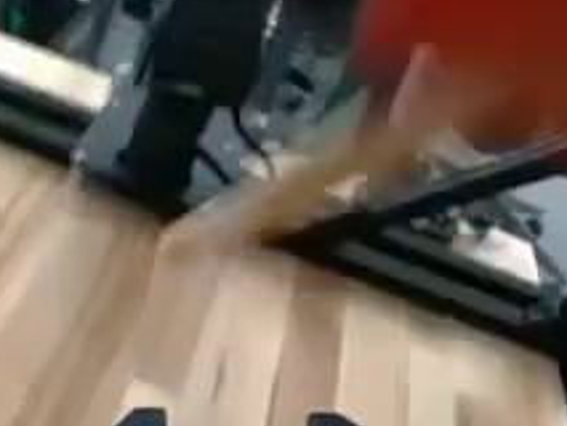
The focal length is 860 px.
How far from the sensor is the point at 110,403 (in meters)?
0.51

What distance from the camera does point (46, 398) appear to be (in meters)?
0.49

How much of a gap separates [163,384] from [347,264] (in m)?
0.23

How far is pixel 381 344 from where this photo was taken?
0.67 m

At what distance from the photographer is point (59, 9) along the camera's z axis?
2.12m

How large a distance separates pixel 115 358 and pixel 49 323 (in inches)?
1.99

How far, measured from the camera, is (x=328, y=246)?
2.338 ft

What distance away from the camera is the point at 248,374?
581 millimetres

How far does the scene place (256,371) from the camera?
588 mm

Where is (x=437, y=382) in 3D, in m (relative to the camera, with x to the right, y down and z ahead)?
(0.113, 0.128, 0.657)

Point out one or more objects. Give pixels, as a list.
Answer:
- wooden worktop (102, 403)

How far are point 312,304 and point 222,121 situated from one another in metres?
0.17

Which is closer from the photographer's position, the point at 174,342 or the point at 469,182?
the point at 174,342

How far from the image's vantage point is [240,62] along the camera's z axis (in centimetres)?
63.7

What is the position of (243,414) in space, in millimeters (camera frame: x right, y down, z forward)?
(-26, 129, 546)

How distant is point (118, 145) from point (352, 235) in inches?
8.05
